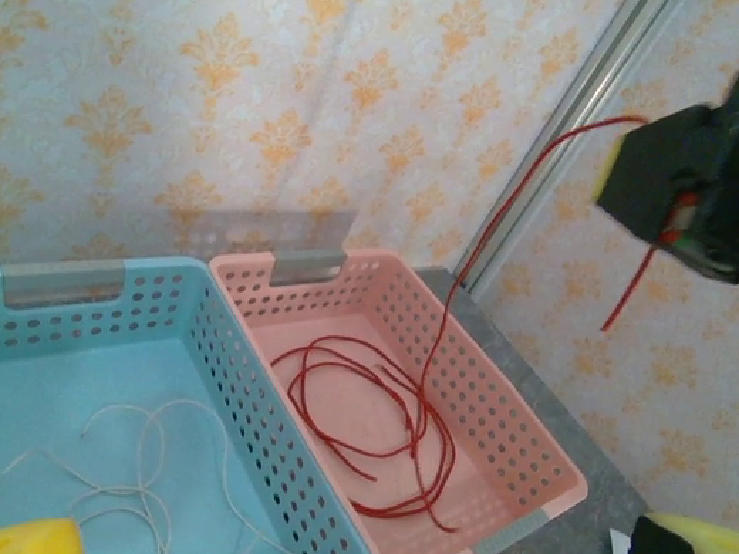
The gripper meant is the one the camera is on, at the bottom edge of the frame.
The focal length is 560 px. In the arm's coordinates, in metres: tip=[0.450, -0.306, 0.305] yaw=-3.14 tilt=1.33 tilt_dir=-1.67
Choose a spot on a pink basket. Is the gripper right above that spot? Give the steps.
Pink basket: at (502, 408)
Going straight down, the gripper lands: below the image
Offset right in the image ≈ 0.229 m
Offset up in the image ≈ 0.285 m
Image right, in the arm's axes = (cos(yaw), sin(yaw)) = (cos(-3.14), sin(-3.14)) = (-1.000, -0.002)
Image up, in the arm's axes = (-sin(yaw), cos(yaw)) = (0.002, -1.000)
Move = offset right × image right + offset up × image up = 0.229 × (-1.000, -0.002) + 0.285 × (0.002, -1.000) = (-0.228, -0.285) m
Goal = tip + move = (0.450, -0.306) + (-0.228, -0.285) = (0.222, -0.591) m
Distance to move = √((-0.228)² + (-0.285)²) = 0.365 m
Lined up (within 0.02 m)? 0.365 ≥ 0.02, so no
